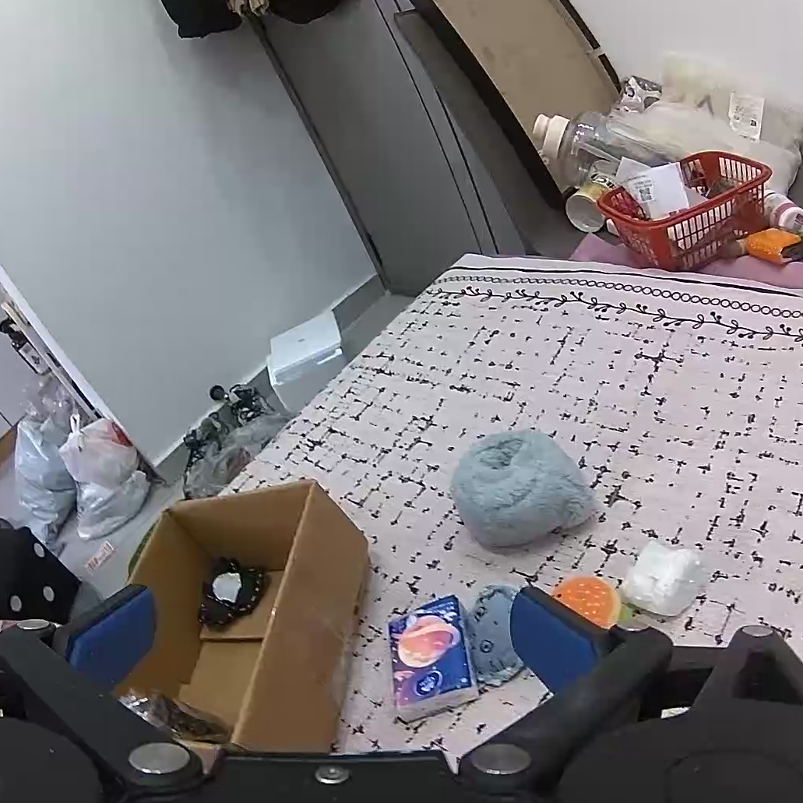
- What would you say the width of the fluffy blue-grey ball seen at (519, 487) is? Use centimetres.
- 8.5 cm
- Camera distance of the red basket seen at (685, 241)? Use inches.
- 19.6 in
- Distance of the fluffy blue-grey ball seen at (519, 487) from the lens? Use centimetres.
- 35.0 cm
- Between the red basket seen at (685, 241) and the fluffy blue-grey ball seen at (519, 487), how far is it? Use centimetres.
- 38.0 cm
